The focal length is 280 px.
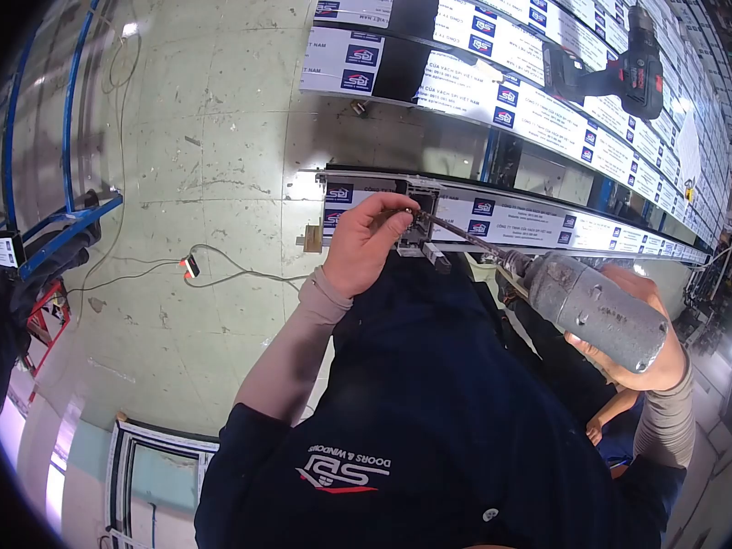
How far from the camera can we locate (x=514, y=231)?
1.584ft

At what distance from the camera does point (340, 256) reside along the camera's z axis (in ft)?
0.994

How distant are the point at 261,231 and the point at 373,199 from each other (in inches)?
43.12

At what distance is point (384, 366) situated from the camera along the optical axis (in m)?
0.291

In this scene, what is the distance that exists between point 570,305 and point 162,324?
1.926 m

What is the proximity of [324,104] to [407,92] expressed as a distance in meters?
0.838

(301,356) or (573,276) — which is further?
(301,356)

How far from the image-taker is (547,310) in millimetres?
166

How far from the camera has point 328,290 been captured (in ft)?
1.007

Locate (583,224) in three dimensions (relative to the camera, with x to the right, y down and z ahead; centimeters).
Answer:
(50.6, -11.4, 50.5)

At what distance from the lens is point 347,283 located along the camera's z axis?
307 millimetres

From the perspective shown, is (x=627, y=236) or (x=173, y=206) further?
(x=173, y=206)

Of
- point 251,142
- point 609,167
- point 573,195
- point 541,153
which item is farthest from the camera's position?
point 573,195

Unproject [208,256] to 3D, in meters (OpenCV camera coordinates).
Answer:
(-0.800, -0.081, 1.259)

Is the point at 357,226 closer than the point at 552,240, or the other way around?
the point at 357,226

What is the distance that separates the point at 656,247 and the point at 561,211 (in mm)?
719

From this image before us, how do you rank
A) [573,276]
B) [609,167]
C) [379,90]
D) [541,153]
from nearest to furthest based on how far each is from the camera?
1. [573,276]
2. [379,90]
3. [609,167]
4. [541,153]

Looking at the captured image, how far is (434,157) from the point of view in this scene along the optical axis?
1197 millimetres

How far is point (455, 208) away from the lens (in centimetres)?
44.0

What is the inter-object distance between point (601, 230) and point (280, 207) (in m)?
1.224

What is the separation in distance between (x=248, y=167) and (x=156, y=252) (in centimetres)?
69.8

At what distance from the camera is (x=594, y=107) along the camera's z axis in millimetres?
362

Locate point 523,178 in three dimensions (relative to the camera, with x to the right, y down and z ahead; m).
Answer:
(0.876, -0.537, 1.326)
